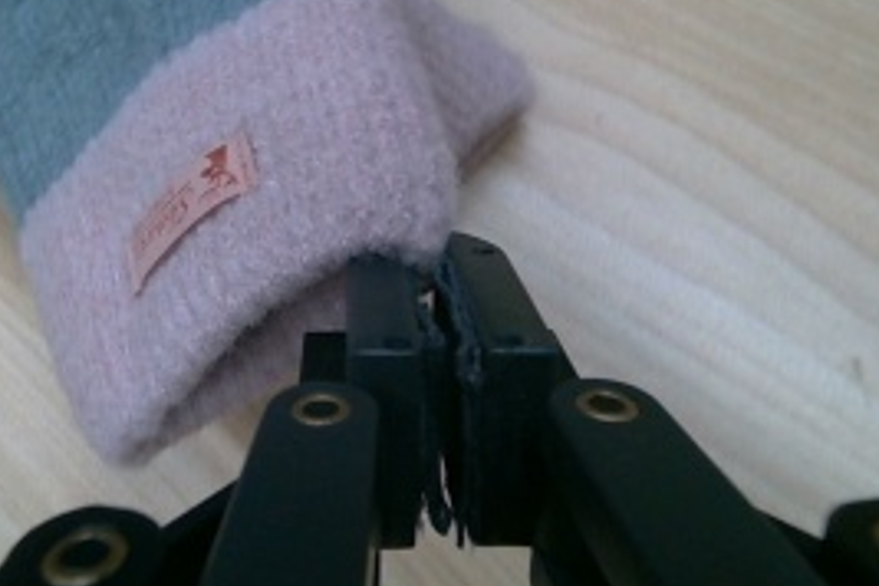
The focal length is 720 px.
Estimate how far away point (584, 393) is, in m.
0.073
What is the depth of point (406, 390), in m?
0.076
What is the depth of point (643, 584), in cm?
5.2
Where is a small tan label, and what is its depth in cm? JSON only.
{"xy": [222, 179], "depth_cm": 11.2}
